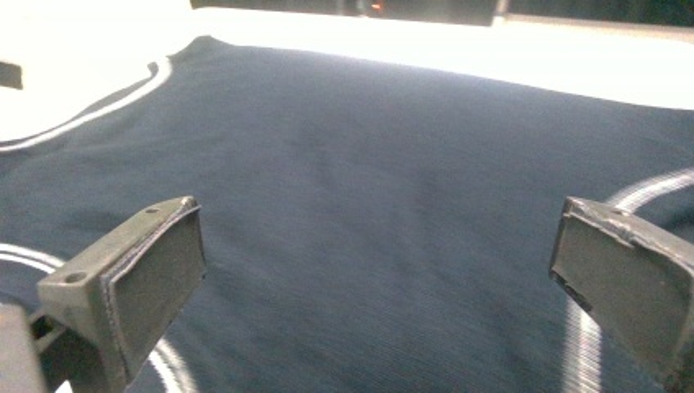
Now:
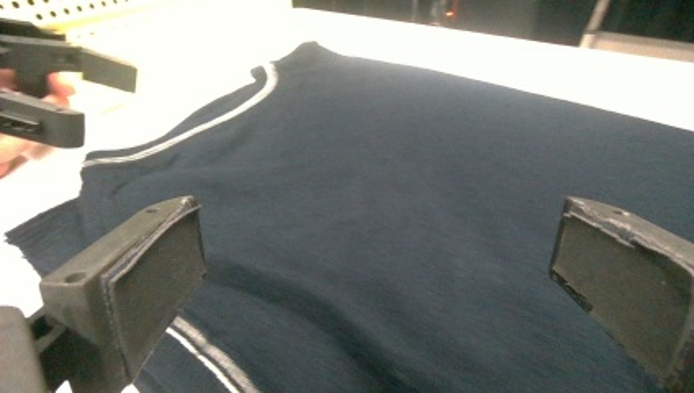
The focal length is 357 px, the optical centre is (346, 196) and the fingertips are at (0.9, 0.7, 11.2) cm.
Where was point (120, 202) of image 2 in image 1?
[10, 183]
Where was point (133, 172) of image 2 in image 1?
[21, 158]
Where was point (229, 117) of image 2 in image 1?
[121, 105]
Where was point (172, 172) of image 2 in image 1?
[64, 155]
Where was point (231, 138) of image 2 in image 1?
[126, 123]
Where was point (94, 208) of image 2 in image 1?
out of view
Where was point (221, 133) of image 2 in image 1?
[114, 120]
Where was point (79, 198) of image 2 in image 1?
out of view
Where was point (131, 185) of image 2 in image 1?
[21, 170]
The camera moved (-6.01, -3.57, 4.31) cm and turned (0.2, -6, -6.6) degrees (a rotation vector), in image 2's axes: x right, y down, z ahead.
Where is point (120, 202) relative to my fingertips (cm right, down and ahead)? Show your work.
In image 1: (10, 183)
Lens distortion: small
Corrected for the turn = (10, 183) rotated by (-0.2, 6, 6.6) degrees = (78, 152)
Disparity in y = 152 - 202 = -50 px
Pixels from centre = 152 - 196 = -44 px
Depth = (focal length * move down - pixels from centre * move ahead) / disparity = (357 * (-3.57) - (-44) * 4.31) / (-50) = (-1274.49 - (-189.64)) / (-50) = -1084.85 / (-50) = 21.7 cm
Right of the camera = (x - centre x) * depth / focal length = (120 - 346) * 21.7 / 357 = -13.7 cm
Down from the camera = (y - centre y) * depth / focal length = (202 - 196) * 21.7 / 357 = 0.4 cm
Offset = (right, down, depth) - fingertips = (-13.7, 0.4, 21.7) - (0.9, 0.7, 11.2) = (-14.6, -0.3, 10.5) cm
Between the fingers? no
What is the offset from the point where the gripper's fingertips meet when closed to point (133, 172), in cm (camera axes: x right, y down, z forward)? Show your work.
In image 1: (21, 158)
Lens distortion: small
Corrected for the turn = (21, 158) rotated by (-0.2, 6, 6.6) degrees = (89, 130)
Disparity in x = 89 - 133 = -44 px
Pixels from centre = 89 - 346 = -257 px
Depth = (focal length * move right - pixels from centre * move ahead) / disparity = (357 * (-6.01) - (-257) * 4.31) / (-44) = (-2145.57 - (-1107.67)) / (-44) = -1037.9 / (-44) = 23.6 cm
Right of the camera = (x - centre x) * depth / focal length = (133 - 346) * 23.6 / 357 = -14.1 cm
Down from the camera = (y - centre y) * depth / focal length = (172 - 196) * 23.6 / 357 = -1.6 cm
Offset = (right, down, depth) - fingertips = (-14.1, -1.6, 23.6) - (0.9, 0.7, 11.2) = (-15.0, -2.3, 12.4) cm
Between the fingers? no
